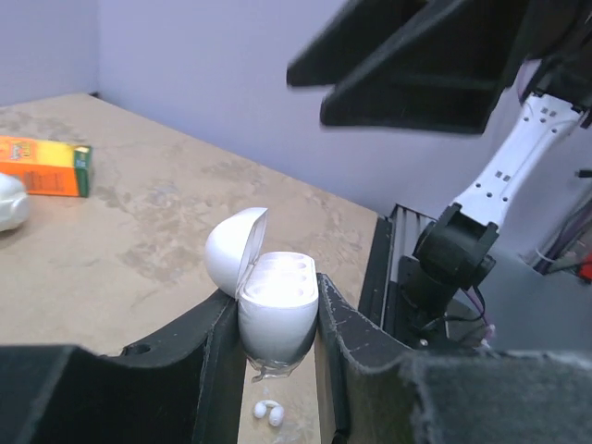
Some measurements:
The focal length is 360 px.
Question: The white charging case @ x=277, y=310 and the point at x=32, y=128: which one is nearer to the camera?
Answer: the white charging case @ x=277, y=310

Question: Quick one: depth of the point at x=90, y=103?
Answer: 75.6 cm

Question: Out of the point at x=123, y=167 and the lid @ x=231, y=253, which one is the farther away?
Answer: the point at x=123, y=167

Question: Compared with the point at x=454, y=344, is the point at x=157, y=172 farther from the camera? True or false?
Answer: true

